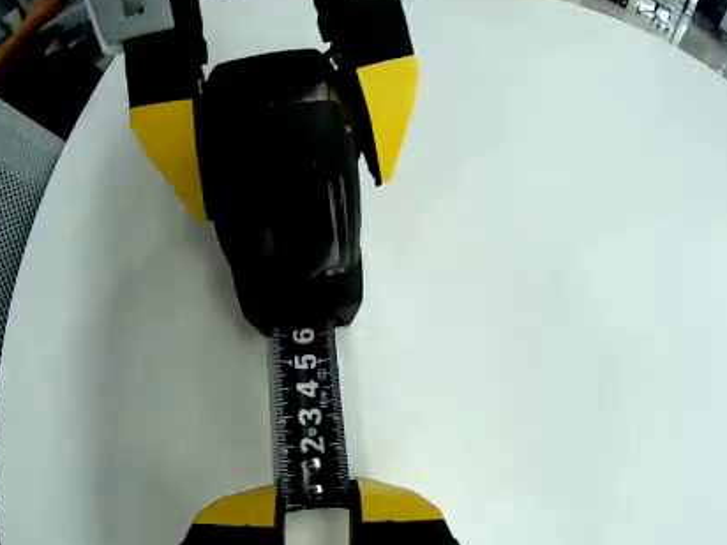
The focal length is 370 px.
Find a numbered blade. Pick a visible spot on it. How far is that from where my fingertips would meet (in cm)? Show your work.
Where the fingertips would meet: at (332, 481), depth ≈ 12.5 cm
Numbered blade: at (313, 475), depth ≈ 11.6 cm
Forward = object depth - fingertip depth = 11.6 - 12.5 = -0.9 cm
Right of the fingertips ≈ -0.7 cm
Down from the fingertips ≈ -0.7 cm
Straight-line distance = √(forward² + right² + down²) = √((-0.9)² + (-0.7)² + (-0.7)²) = 1.3 cm
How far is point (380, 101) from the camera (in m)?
0.10
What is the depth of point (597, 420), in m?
0.12
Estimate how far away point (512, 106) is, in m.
0.20
